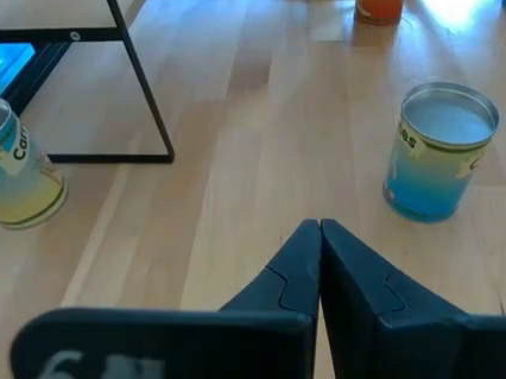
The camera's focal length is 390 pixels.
Would a ruler show the blue-and-yellow can as wider than 5 cm? Reply YES or NO. YES.
How much does the blue-and-yellow can measure along its longest side? (in cm) About 11.4 cm.
